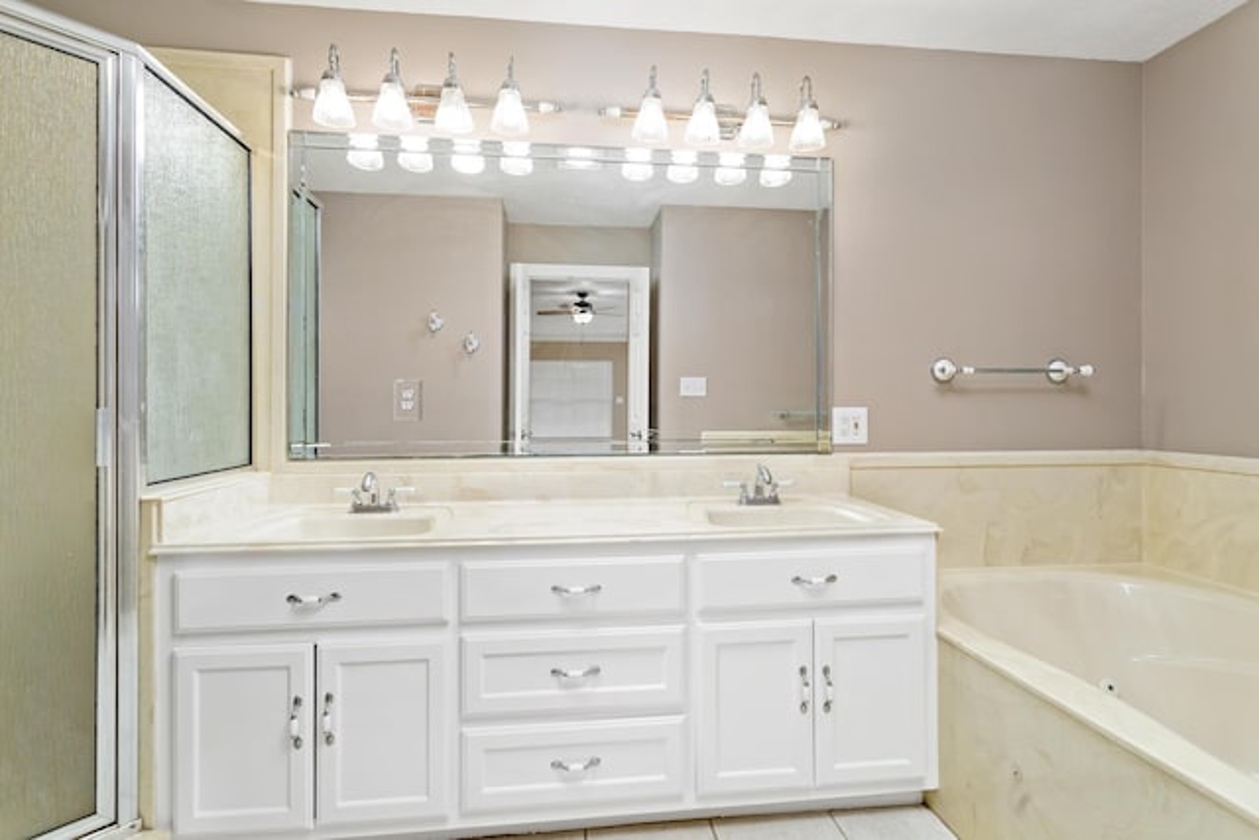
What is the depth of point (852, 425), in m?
2.215
